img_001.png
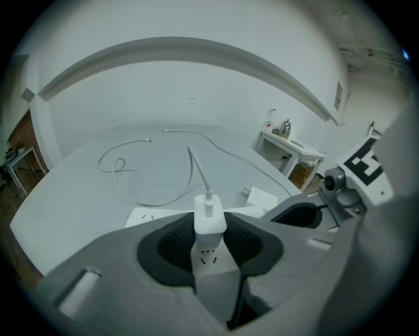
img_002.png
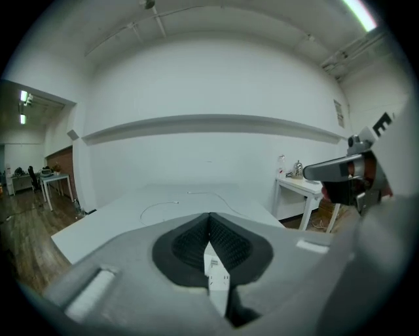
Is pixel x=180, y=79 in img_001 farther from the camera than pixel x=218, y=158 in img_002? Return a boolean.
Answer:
False
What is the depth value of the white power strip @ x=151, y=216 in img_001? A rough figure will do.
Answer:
Approx. 13 centimeters
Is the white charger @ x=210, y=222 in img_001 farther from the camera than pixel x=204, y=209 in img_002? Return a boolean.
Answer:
False
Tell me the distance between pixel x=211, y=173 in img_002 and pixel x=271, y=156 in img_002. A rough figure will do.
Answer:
Approx. 78 centimeters
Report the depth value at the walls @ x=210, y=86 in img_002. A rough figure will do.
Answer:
Approx. 94 centimeters
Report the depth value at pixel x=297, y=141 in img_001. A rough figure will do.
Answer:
Approx. 109 centimeters
